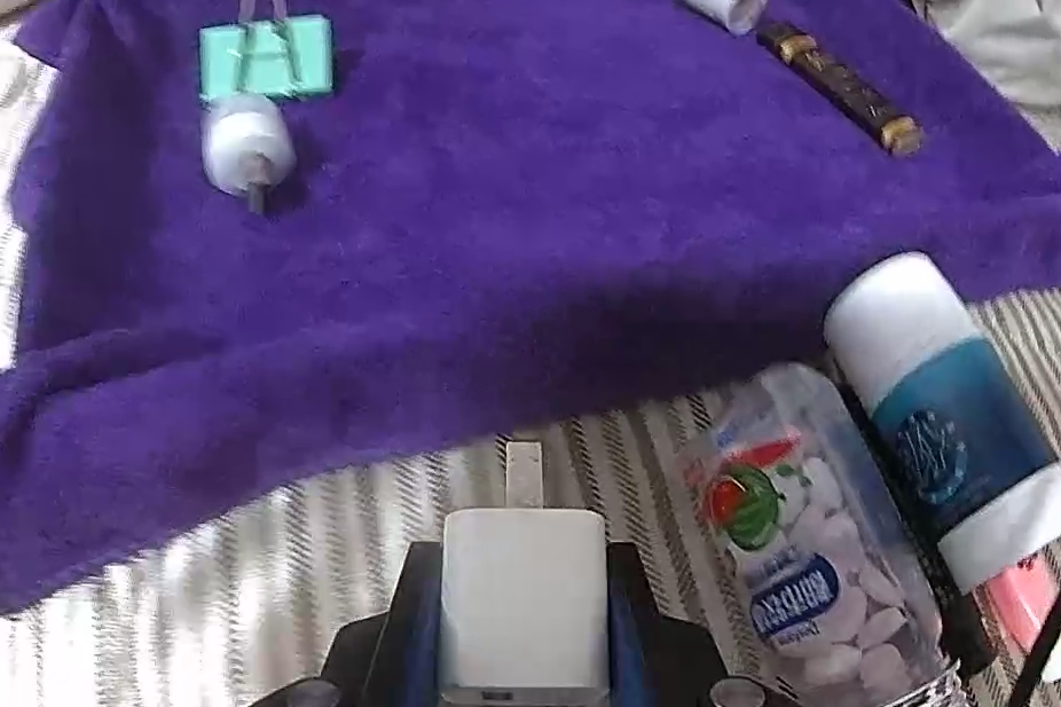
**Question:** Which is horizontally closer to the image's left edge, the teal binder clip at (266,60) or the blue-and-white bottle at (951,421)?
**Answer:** The teal binder clip.

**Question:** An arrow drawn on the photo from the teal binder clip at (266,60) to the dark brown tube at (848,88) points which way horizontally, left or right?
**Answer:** Right.

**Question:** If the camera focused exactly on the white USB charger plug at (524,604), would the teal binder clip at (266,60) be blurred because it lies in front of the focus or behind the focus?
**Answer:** Behind the focus.

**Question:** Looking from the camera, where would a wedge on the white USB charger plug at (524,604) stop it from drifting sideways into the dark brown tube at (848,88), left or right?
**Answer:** Right.

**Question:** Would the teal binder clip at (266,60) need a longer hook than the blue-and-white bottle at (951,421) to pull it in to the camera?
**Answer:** Yes.

